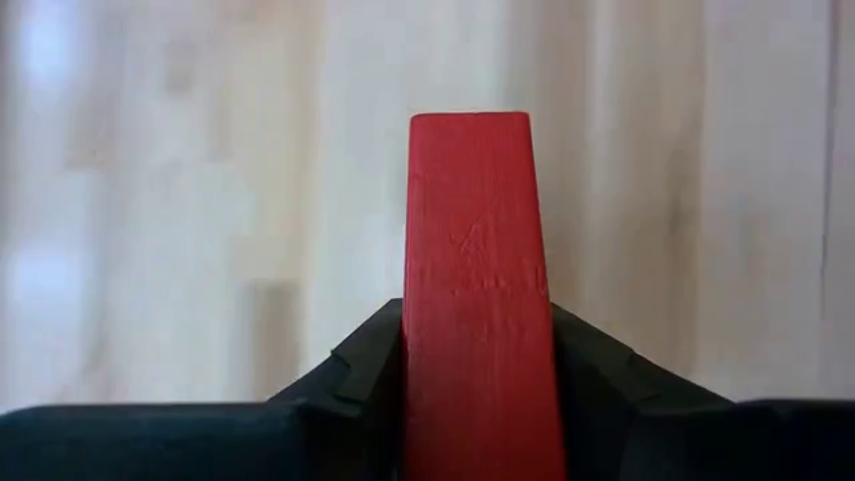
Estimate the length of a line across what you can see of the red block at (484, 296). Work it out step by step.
Actual size ≈ 2.7 cm
Edge pixels: (403, 297), (546, 296)
Apparent size = √((546 - 403)² + (297 - 296)²) = 143 px
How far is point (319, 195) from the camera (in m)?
0.21
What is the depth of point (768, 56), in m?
0.17
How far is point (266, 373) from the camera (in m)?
0.21
